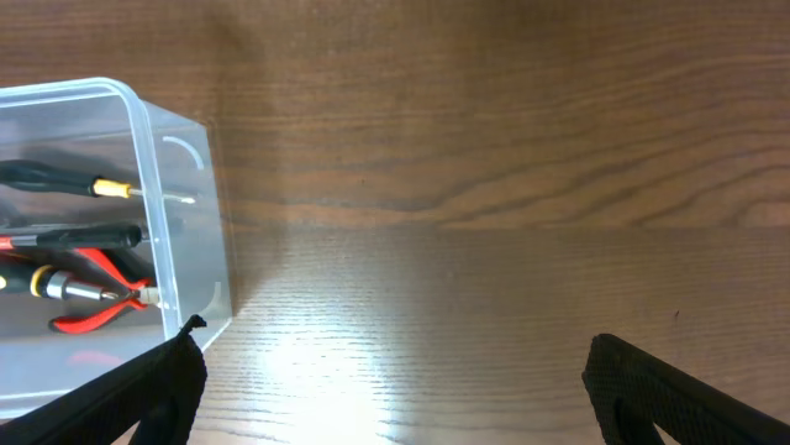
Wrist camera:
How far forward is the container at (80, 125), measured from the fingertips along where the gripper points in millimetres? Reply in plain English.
243 mm ahead.
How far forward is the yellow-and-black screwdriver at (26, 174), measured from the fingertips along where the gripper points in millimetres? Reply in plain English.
222 mm ahead.
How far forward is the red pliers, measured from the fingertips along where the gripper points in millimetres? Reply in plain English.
191 mm ahead.
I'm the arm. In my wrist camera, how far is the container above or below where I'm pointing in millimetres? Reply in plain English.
It's 9 mm up.
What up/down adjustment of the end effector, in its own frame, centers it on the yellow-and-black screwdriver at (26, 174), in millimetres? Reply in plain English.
Go 25 mm down.
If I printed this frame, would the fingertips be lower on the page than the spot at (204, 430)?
No.
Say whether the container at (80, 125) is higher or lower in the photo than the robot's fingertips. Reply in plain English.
The container at (80, 125) is higher in the photo.
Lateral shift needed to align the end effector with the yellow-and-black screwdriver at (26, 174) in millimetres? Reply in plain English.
My estimate is 285 mm to the left.
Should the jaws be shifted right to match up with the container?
no
